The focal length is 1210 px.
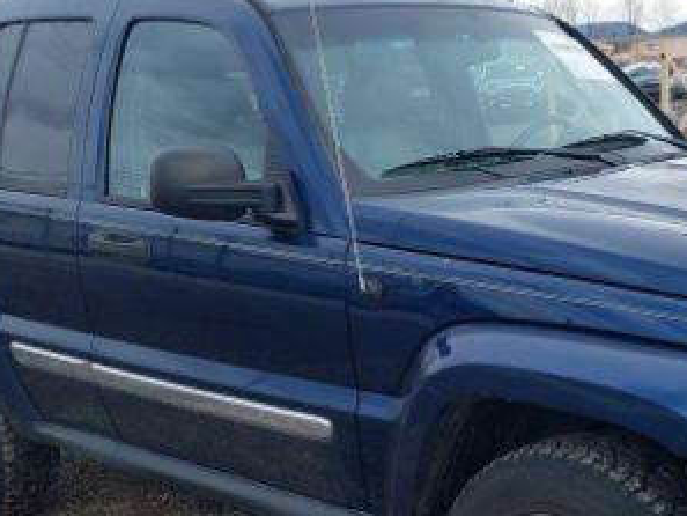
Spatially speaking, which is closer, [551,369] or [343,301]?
[551,369]

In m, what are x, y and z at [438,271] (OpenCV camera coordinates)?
(0.22, 0.03, 2.87)

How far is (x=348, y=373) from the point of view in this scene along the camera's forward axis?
312 centimetres

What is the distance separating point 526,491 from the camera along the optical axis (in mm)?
2611

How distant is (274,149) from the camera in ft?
10.8

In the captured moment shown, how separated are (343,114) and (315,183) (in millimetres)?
264

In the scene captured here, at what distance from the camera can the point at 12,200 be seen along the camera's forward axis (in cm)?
419

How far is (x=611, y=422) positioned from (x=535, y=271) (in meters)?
0.42

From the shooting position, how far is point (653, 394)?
2.36 m

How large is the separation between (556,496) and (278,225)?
108cm

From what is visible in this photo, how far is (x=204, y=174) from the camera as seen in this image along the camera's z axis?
3.07 m

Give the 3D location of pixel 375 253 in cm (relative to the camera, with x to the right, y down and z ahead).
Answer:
(8, -1, 301)

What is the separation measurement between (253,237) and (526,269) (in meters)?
0.88

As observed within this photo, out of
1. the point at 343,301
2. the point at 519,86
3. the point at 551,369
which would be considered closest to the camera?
the point at 551,369

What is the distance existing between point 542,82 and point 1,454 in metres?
2.35

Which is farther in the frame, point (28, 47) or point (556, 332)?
point (28, 47)

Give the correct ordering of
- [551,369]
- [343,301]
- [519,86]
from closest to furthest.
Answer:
[551,369] → [343,301] → [519,86]

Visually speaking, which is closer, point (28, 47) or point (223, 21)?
point (223, 21)

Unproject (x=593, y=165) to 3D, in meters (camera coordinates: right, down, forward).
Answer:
(0.73, -0.27, 3.50)

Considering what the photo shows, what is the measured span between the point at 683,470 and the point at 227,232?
1.46 meters

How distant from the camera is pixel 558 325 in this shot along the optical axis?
8.57ft

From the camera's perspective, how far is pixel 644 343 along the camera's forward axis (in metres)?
2.47

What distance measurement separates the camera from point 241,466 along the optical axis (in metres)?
3.54
